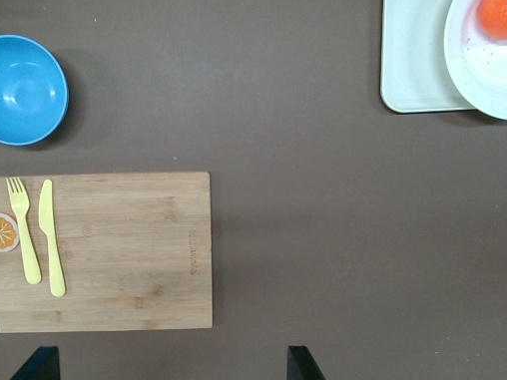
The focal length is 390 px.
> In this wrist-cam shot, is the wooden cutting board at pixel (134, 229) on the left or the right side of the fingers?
To line up with the wooden cutting board, the gripper must shift left.
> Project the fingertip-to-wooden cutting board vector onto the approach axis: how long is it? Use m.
Projected onto the approach axis, the distance from the fingertips to the wooden cutting board comes to 0.397m.
